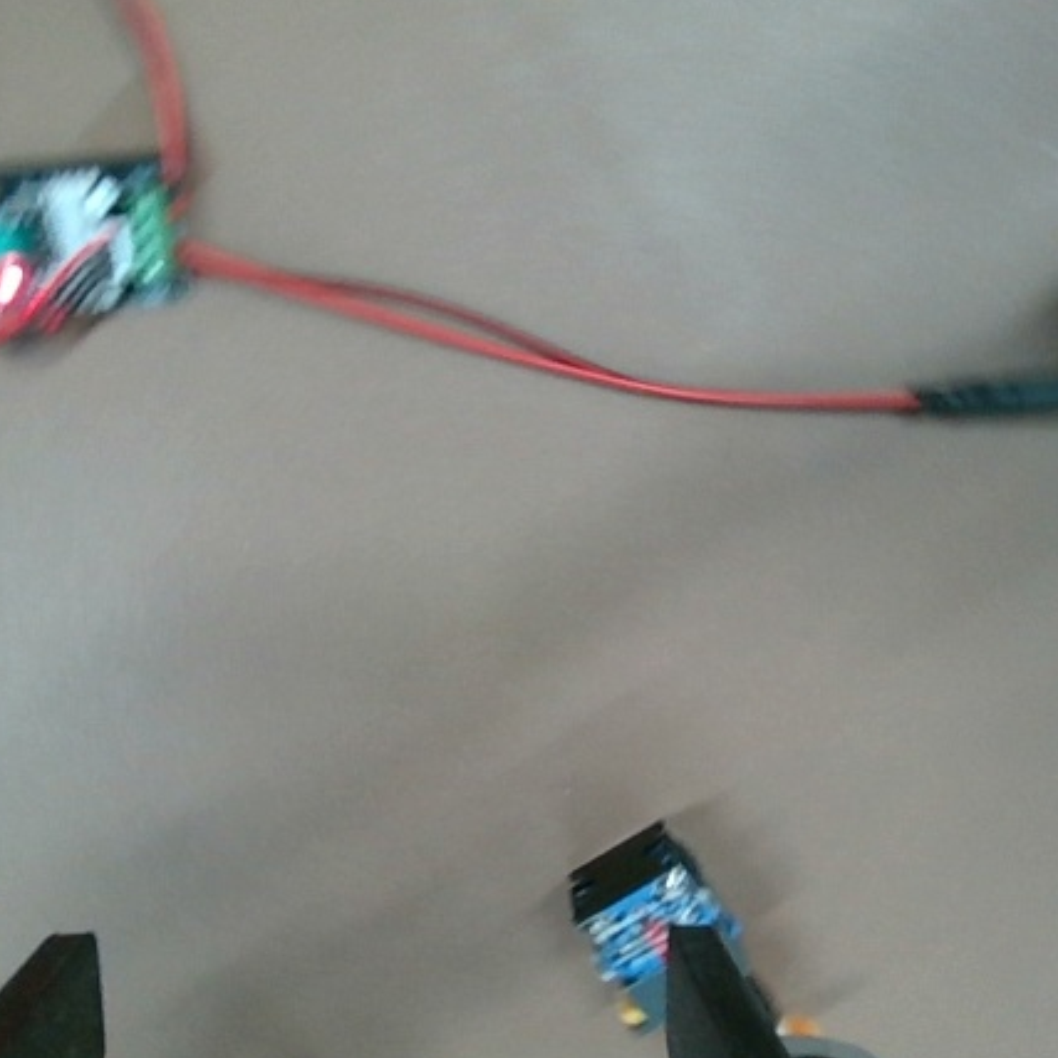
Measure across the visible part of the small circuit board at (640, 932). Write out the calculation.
True size ≈ 3.6 cm
Edge pixels: (595, 960), (712, 890)
Size in pixels = √((712 - 595)² + (960 - 890)²) = 136 px
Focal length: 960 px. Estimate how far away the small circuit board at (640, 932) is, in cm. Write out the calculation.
Depth = focal length · true size / size in pixels = 960 · 3.6 / 136 = 25.4 cm
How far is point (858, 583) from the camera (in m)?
0.258
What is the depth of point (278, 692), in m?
0.272
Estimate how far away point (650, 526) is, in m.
0.257
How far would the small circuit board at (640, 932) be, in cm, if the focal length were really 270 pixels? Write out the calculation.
Depth = focal length · true size / size in pixels = 270 · 3.6 / 136 = 7.1 cm
